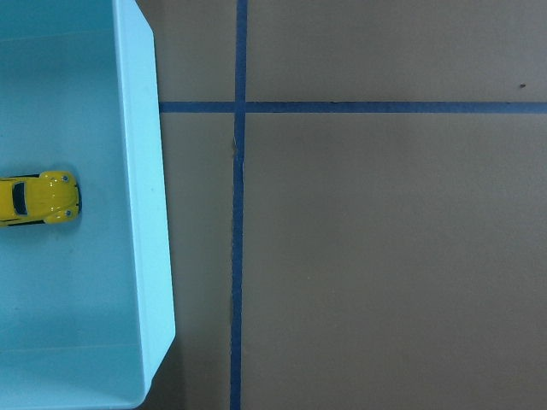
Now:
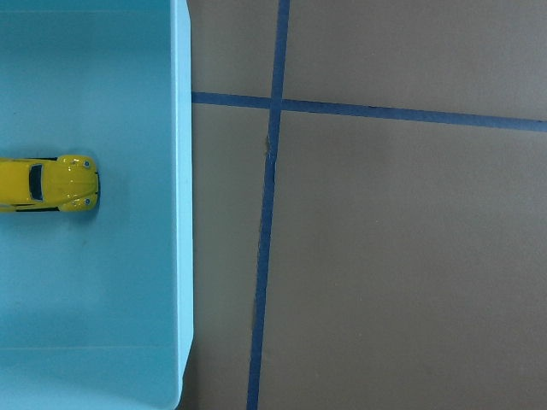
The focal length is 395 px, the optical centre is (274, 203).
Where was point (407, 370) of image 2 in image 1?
[384, 358]
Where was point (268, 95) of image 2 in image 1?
[232, 99]
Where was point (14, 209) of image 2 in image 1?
[5, 224]
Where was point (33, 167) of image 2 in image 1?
[16, 185]
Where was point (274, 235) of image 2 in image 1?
[246, 234]
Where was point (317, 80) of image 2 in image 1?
[278, 81]
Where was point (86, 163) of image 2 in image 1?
[65, 178]
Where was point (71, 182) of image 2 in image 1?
[51, 196]
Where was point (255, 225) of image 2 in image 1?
[228, 226]
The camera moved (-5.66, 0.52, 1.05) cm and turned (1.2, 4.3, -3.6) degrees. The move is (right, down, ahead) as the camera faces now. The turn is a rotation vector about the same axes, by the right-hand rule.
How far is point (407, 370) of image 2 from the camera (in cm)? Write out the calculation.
In image 1: (384, 358)
Lens distortion: small
With the camera's turn undone = (384, 358) rotated by (-1.2, -4.3, 3.6) degrees = (343, 371)
Parallax in x = 343 - 407 = -64 px
Pixels from centre = 343 - 274 = 69 px
Depth = (focal length × move right - pixels from centre × move ahead) / parallax = (395 × (-5.66) - 69 × 1.05) / (-64) = (-2235.7 - 72.45) / (-64) = -2308.15 / (-64) = 36.1 cm
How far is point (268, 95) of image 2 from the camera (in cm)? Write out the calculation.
In image 1: (232, 99)
Lens distortion: small
With the camera's turn undone = (232, 99) rotated by (-1.2, -4.3, 3.6) degrees = (208, 103)
Parallax in x = 208 - 268 = -60 px
Pixels from centre = 208 - 274 = -66 px
Depth = (focal length × move right - pixels from centre × move ahead) / parallax = (395 × (-5.66) - (-66) × 1.05) / (-60) = (-2235.7 - (-69.3)) / (-60) = -2166.4 / (-60) = 36.1 cm
